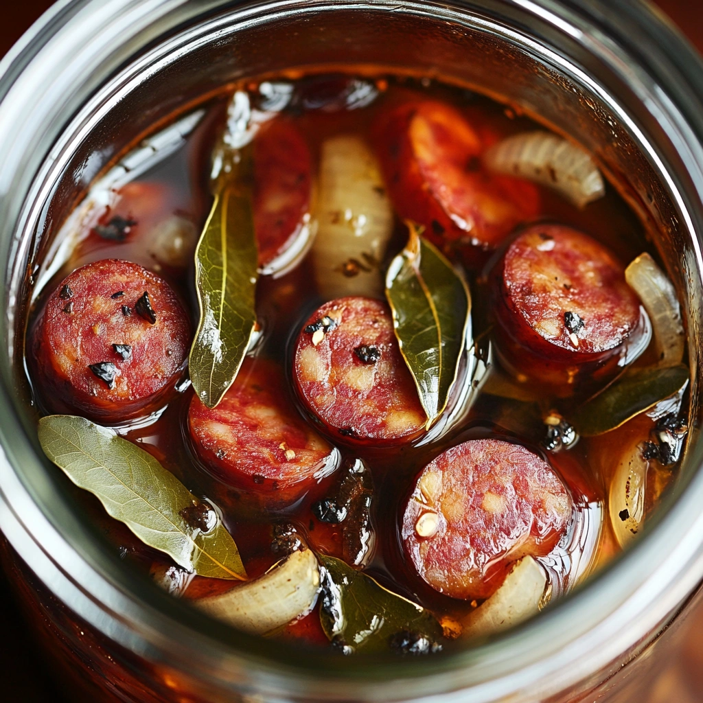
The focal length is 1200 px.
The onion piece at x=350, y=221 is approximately 1.2 centimeters in width.
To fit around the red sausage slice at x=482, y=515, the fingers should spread 2.4 centimeters.
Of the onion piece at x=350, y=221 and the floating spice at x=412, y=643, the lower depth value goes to the floating spice.
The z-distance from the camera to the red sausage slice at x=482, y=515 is 17.1 centimeters.
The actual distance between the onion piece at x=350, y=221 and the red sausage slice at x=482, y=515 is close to 5.4 centimeters.
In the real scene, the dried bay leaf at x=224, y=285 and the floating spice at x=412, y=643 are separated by 6.0 centimeters, point to point.
